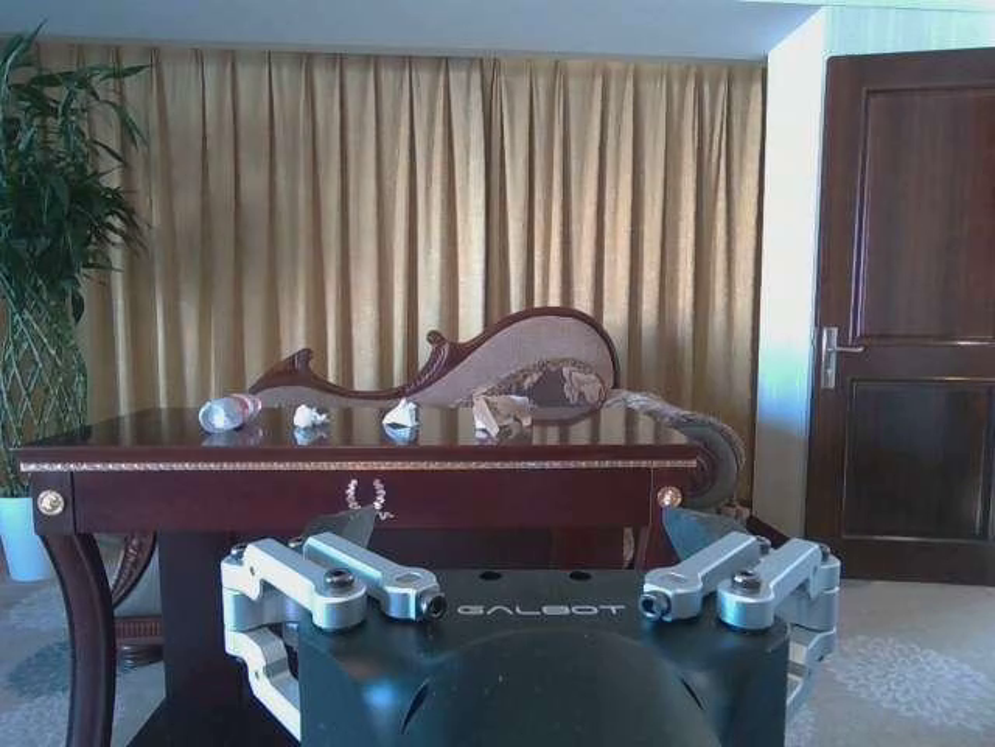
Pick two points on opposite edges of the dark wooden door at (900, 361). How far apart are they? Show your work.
Real size ≈ 198.9 cm
Edge pixels: (900, 55), (900, 579)
Size in the image = 579 − 55 = 524 px
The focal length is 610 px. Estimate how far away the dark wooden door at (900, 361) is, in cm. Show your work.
Distance = focal length × real size / size in the image = 610 × 198.9 / 524 = 231.5 cm
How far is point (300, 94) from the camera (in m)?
3.05
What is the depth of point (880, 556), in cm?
235.6
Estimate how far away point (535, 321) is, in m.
2.67
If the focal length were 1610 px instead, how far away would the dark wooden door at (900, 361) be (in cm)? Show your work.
Distance = focal length × real size / size in the image = 1610 × 198.9 / 524 = 611.1 cm
